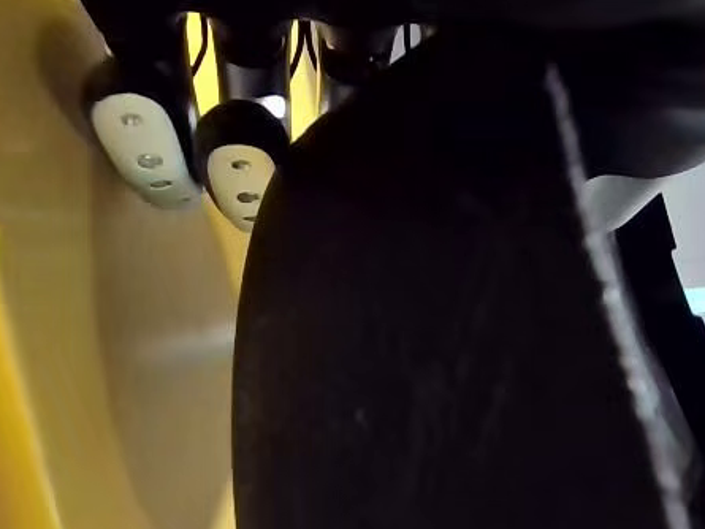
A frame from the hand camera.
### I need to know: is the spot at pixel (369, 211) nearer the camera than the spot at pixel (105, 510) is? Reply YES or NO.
YES.

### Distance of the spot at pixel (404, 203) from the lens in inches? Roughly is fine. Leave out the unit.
3

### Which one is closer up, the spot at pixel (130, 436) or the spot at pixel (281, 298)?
spot at pixel (281, 298)

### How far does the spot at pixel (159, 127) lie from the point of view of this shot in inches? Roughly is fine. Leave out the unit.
4

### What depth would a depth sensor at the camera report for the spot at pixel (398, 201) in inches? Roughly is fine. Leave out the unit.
3

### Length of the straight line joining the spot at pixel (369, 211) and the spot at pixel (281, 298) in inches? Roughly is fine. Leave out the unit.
1

